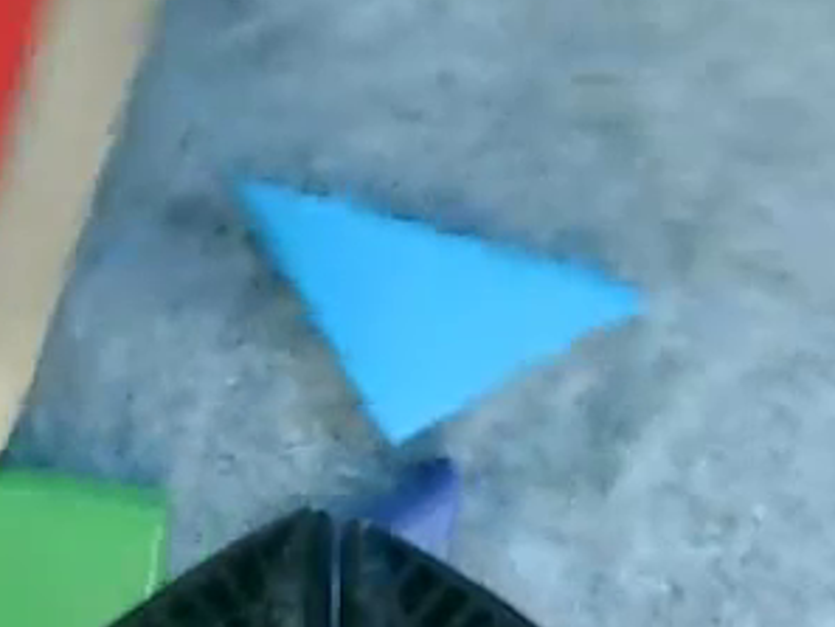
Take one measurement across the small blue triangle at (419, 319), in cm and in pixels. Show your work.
Physical size ≈ 2.4 cm
Edges: (387, 435), (443, 235)
Apparent size = √((443 − 387)² + (435 − 235)²) = 208 px
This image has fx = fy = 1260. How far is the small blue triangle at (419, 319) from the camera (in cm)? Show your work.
Depth = focal length × physical size / apparent size = 1260 × 2.4 / 208 = 14.5 cm
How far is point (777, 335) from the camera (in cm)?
15.6
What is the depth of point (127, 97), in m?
0.14
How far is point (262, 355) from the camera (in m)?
0.15
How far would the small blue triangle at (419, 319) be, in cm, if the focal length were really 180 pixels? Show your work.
Depth = focal length × physical size / apparent size = 180 × 2.4 / 208 = 2.1 cm
